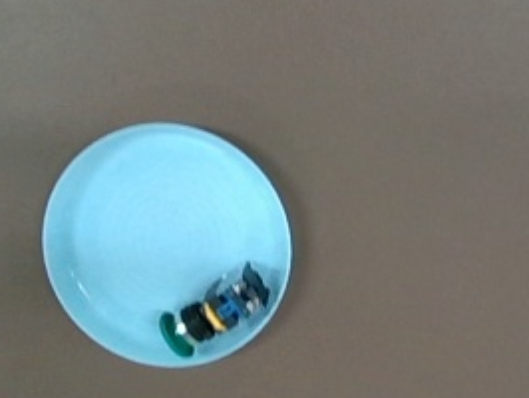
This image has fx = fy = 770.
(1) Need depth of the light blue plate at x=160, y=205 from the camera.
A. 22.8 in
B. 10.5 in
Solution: A. 22.8 in
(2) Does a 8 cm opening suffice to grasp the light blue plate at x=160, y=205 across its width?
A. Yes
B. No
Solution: B. No
